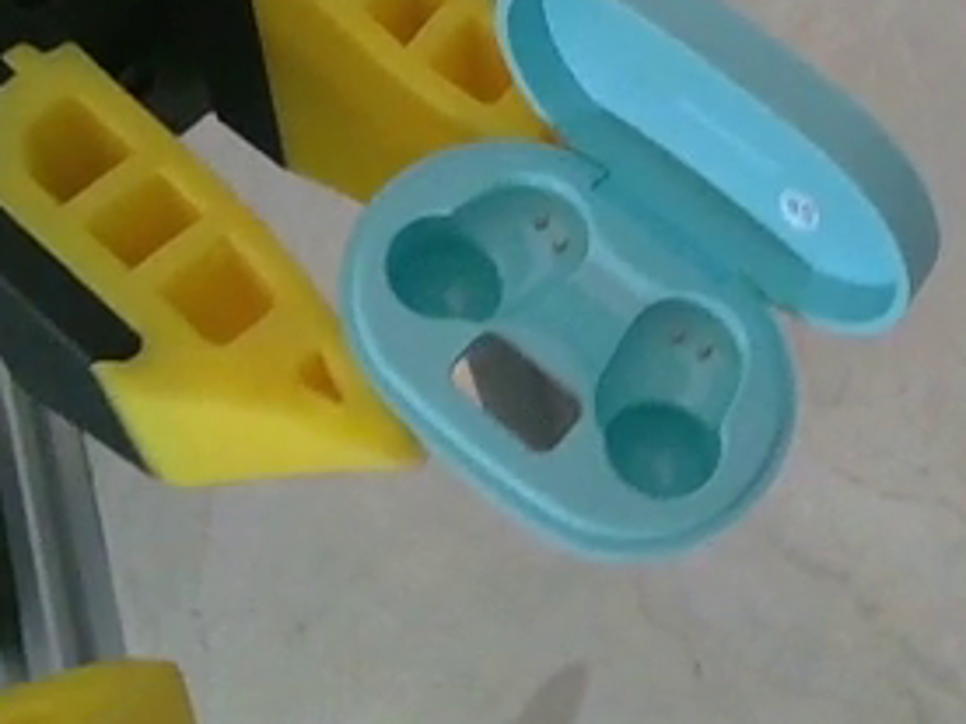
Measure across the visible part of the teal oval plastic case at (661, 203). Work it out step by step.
Real span ≈ 6.1 cm
Opposite edges: (455, 467), (783, 49)
Span in pixels = √((783 − 455)² + (467 − 49)²) = 531 px
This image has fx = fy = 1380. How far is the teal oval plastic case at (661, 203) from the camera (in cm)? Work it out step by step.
Distance from the camera = focal length × real span ÷ span in pixels = 1380 × 6.1 ÷ 531 = 15.9 cm
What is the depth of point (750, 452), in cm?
16.3
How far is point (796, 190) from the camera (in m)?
0.166
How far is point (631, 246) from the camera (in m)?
0.171
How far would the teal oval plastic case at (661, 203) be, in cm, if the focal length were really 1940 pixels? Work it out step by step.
Distance from the camera = focal length × real span ÷ span in pixels = 1940 × 6.1 ÷ 531 = 22.3 cm
